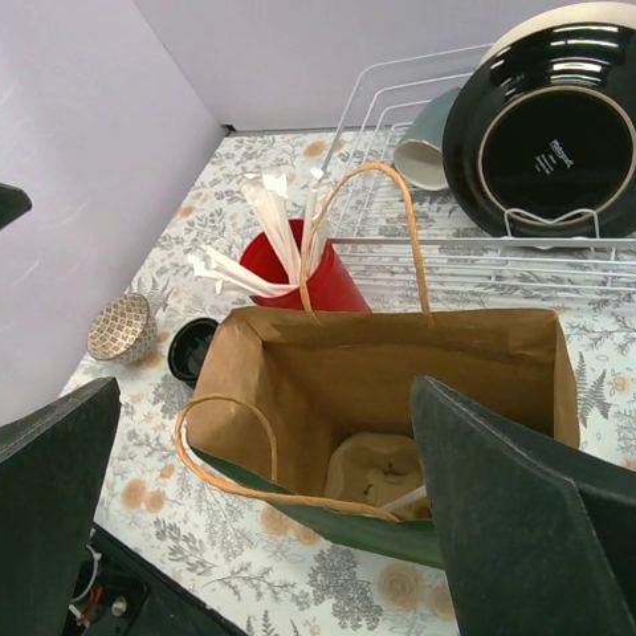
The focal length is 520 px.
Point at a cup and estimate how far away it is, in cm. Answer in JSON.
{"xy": [419, 164], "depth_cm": 66.5}
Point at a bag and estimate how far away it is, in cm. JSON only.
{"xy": [292, 383], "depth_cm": 42.1}
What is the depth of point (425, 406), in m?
0.135
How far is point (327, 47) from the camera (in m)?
0.773
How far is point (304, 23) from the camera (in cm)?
75.8
